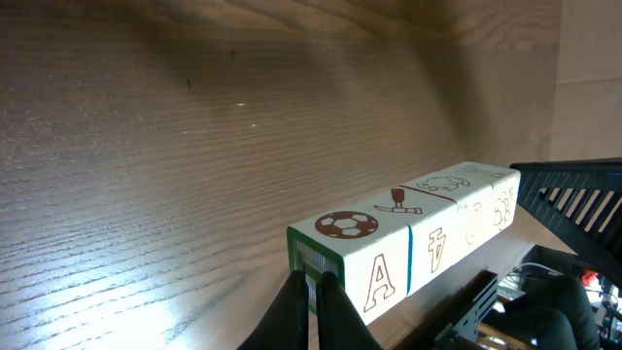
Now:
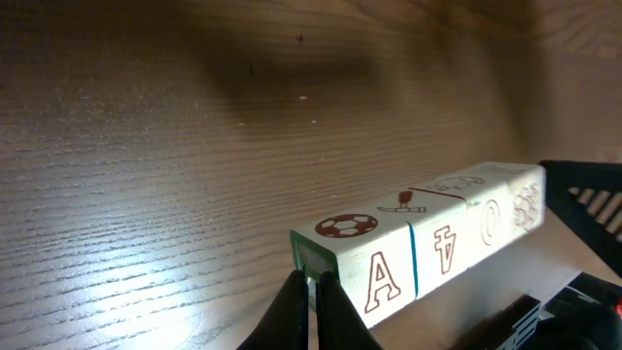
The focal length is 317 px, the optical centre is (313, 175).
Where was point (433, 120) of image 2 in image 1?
[369, 115]
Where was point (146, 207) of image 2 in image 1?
[101, 214]
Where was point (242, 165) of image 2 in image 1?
[190, 169]
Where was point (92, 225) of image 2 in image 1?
[49, 234]
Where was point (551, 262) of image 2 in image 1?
[505, 237]
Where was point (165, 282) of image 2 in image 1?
[126, 283]
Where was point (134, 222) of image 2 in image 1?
[90, 228]
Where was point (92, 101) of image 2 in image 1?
[39, 121]
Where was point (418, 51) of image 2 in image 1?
[345, 55]
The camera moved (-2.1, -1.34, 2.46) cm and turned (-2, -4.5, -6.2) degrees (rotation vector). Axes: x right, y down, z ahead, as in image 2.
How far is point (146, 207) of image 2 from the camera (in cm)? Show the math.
Same point in image 1: (101, 214)
Lens distortion: small
Corrected for the turn = (101, 214) rotated by (2, 4.5, 6.2) degrees = (134, 181)
Parallax in y = 181 - 207 = -26 px
Pixels from centre = 181 - 175 = 6 px
Depth = (focal length * move down - pixels from centre * move ahead) / parallax = (317 * (-1.34) - 6 * 2.46) / (-26) = (-424.78 - 14.76) / (-26) = -439.54 / (-26) = 16.9 cm
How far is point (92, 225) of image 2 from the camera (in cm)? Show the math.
Same point in image 1: (49, 234)
Lens distortion: small
Corrected for the turn = (49, 234) rotated by (2, 4.5, 6.2) degrees = (86, 194)
Parallax in y = 194 - 225 = -31 px
Pixels from centre = 194 - 175 = 19 px
Depth = (focal length * move down - pixels from centre * move ahead) / parallax = (317 * (-1.34) - 19 * 2.46) / (-31) = (-424.78 - 46.74) / (-31) = -471.52 / (-31) = 15.2 cm
